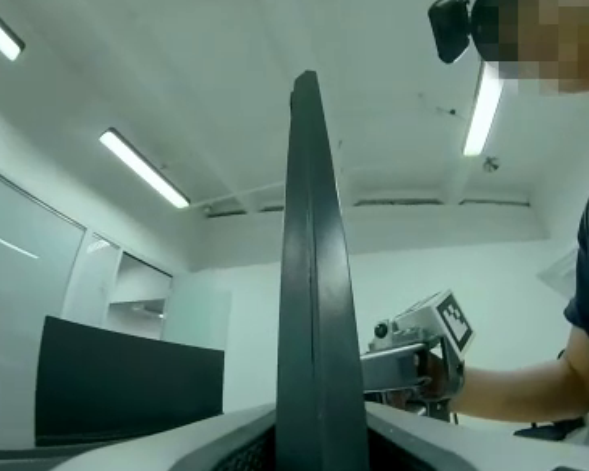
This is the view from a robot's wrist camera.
[request] Estimate how far from the lens the spot at pixel (194, 152) is. In feet, please. Roughly is fine.
[reply] About 10 ft.
[request] In this picture, how far from the camera is the spot at pixel (199, 123)? In feet, please. Roughly is fine.
[reply] 8 ft from the camera.
[request] What depth would a depth sensor at the camera report for the spot at pixel (523, 294)? In feet, please. Roughly is fine.
[reply] About 7 ft.
[request] The spot at pixel (100, 215) vs the spot at pixel (168, 423), which is nearer the lens?
[reply] That would be the spot at pixel (168, 423).
